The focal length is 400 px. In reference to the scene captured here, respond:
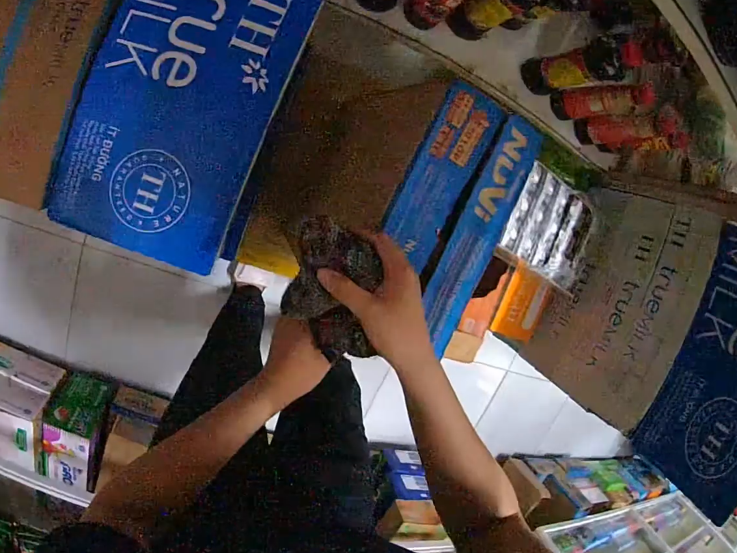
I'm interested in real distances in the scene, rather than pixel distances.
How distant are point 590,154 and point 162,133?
74.3 cm

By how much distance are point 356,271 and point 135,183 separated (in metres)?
0.334

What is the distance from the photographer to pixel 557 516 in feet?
4.140

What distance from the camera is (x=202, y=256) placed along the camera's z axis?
50.3 cm

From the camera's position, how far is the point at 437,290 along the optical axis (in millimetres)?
394

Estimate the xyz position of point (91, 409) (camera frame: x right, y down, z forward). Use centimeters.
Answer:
(-69.1, 35.1, 80.3)

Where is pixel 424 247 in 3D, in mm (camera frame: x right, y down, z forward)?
(53, -27, 375)

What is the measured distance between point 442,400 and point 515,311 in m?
0.504

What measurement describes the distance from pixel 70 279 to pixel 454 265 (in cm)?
107.2

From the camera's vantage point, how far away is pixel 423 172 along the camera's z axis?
35.4cm

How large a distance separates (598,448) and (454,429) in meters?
1.929

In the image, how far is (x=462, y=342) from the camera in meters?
0.732

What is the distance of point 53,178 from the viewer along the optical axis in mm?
396

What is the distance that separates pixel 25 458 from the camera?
0.657 m

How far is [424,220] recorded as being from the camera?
36.8 centimetres

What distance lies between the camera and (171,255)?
0.490 m

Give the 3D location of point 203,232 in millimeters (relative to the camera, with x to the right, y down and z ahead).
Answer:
(-213, -58, 490)
